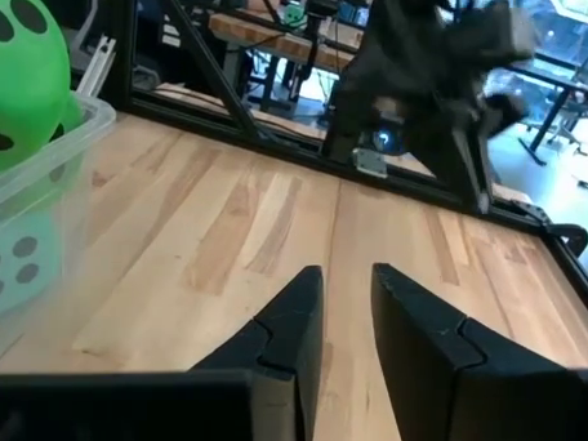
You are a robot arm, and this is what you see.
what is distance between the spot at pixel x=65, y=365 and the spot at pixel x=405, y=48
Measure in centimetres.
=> 34.9cm.
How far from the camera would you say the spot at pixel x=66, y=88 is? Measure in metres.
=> 0.211m.
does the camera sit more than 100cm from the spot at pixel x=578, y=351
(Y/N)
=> N.
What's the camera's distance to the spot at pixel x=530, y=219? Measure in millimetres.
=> 685mm.
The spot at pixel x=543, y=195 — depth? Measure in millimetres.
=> 3436mm.
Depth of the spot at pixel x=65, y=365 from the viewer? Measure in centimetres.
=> 30.2cm.
